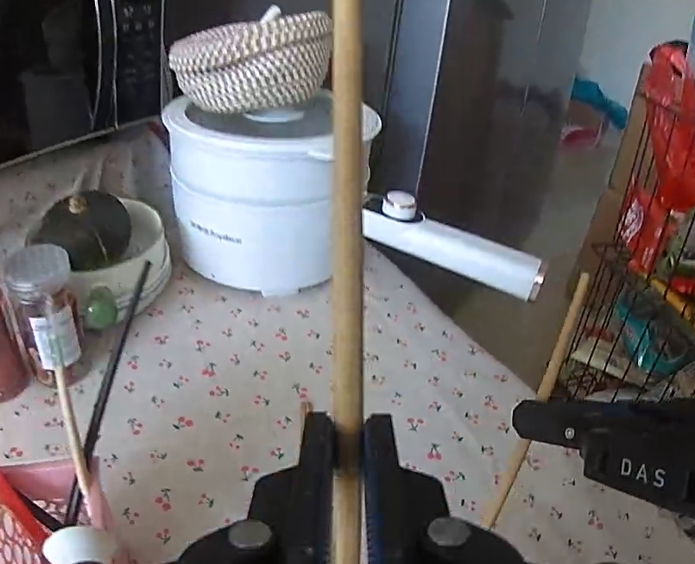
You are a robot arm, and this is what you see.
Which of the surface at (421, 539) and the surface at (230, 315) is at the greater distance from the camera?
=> The surface at (230, 315)
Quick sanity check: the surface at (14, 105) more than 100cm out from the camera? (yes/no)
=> No
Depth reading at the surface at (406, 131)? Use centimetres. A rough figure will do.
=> Approx. 68cm
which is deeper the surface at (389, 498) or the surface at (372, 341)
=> The surface at (372, 341)
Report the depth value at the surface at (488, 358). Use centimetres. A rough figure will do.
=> Approx. 53cm
